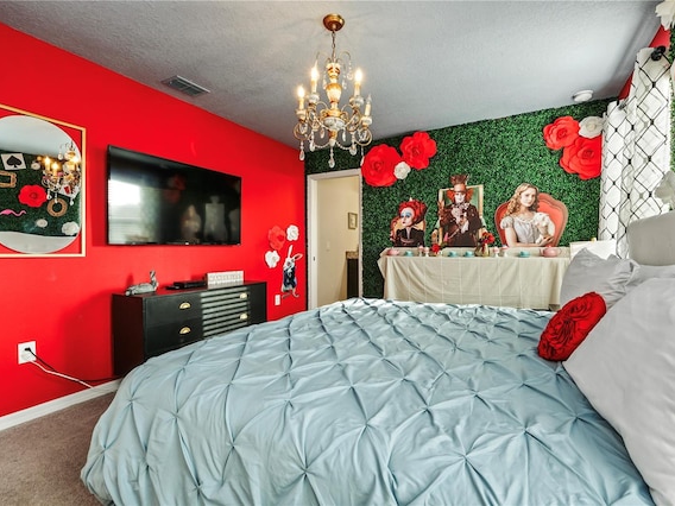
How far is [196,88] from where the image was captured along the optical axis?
3005mm

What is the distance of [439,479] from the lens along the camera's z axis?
711 mm

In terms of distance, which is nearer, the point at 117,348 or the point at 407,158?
the point at 117,348

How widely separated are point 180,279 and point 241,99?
1.78 metres

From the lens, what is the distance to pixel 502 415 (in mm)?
848

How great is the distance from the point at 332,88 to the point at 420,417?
1.87m

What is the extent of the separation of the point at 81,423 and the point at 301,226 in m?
3.21

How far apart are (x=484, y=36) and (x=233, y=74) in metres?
1.87

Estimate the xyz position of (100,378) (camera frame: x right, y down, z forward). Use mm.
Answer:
(-1792, 949, 2683)

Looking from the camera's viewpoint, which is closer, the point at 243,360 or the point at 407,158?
the point at 243,360

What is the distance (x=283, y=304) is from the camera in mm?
4599

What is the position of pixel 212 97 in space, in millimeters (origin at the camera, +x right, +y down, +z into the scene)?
(-1146, -1425, 3212)

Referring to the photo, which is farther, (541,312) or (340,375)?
(541,312)

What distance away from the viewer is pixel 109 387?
273 centimetres

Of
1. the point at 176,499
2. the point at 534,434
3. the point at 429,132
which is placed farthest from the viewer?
the point at 429,132

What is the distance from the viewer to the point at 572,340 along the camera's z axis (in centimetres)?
112

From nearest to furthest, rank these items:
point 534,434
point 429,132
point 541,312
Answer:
point 534,434 → point 541,312 → point 429,132

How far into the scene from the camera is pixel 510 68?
2642mm

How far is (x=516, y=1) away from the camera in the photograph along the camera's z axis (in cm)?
193

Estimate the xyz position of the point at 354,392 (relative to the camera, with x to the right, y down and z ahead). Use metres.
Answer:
(0.05, 0.40, 1.00)

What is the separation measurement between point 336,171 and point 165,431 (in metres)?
4.03

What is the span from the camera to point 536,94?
3085mm

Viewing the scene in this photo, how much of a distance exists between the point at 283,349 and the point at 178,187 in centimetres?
236
